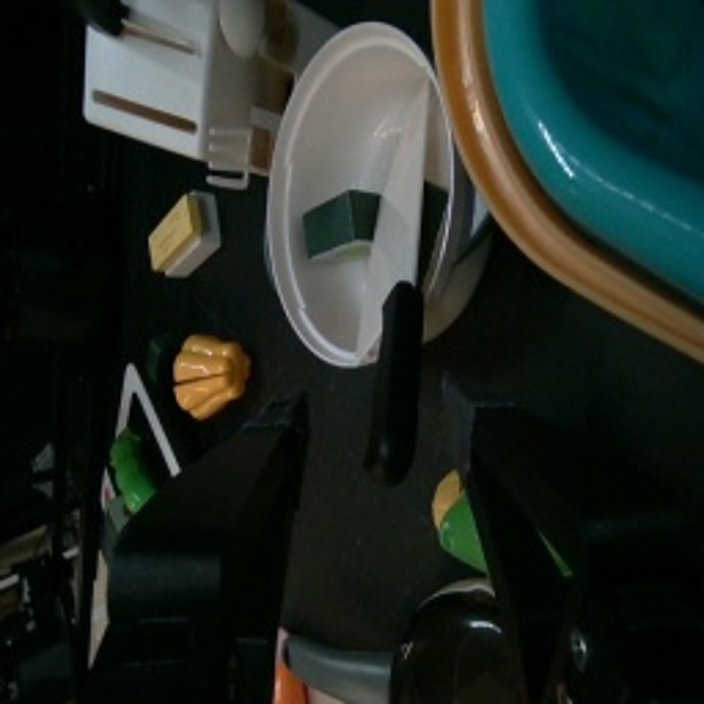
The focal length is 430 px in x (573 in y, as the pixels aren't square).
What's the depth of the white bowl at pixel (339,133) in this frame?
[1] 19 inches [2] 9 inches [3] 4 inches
[2]
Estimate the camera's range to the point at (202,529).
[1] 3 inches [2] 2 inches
[1]
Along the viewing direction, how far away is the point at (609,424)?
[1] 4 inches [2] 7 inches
[2]
